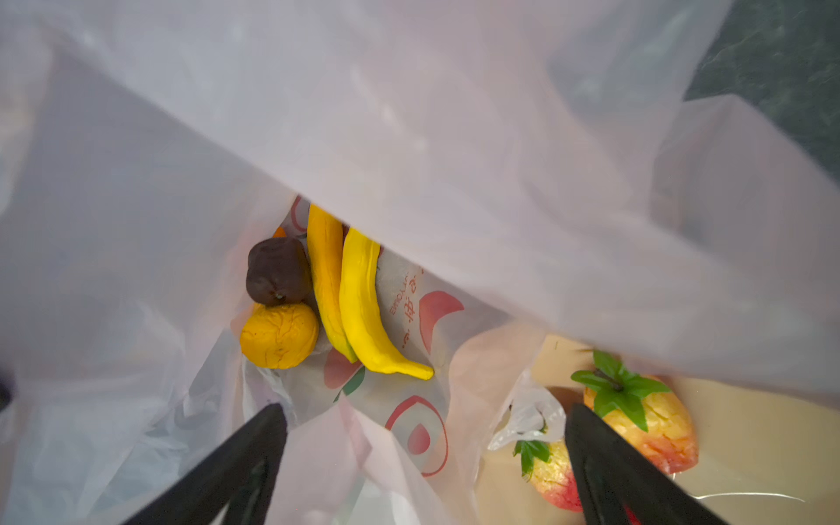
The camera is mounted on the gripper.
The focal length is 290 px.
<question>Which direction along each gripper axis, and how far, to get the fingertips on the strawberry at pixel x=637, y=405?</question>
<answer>right by 12.0 cm, down by 5.8 cm, forward by 4.8 cm</answer>
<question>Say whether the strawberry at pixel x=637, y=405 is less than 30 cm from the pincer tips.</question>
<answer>yes</answer>
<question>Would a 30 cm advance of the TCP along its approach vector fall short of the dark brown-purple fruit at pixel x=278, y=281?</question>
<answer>no</answer>
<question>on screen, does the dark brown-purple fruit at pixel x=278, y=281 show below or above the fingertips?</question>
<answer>above</answer>
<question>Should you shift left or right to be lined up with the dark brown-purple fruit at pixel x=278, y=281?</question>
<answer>left</answer>
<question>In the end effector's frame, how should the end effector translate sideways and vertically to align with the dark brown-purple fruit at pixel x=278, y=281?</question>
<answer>left by 12.9 cm, down by 5.3 cm</answer>
